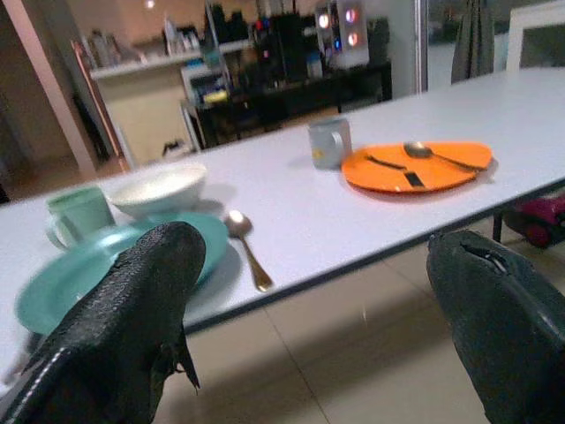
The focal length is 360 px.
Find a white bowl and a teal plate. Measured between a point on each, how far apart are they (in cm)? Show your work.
White bowl: at (179, 198), depth ≈ 51.1 cm
Teal plate: at (71, 276), depth ≈ 41.7 cm
Offset across the image ≈ 13.6 cm
Depth offset = 51.1 − 41.7 = 9.4 cm
Distance = √(offset across the image² + depth offset²) = √(13.6² + 9.4²) = 16.5 cm
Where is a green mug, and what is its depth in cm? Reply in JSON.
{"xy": [79, 212], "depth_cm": 49.2}
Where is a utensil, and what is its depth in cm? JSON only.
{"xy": [238, 224], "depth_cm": 47.9}
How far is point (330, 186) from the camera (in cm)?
56.7
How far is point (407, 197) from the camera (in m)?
0.49
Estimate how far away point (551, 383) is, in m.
0.06
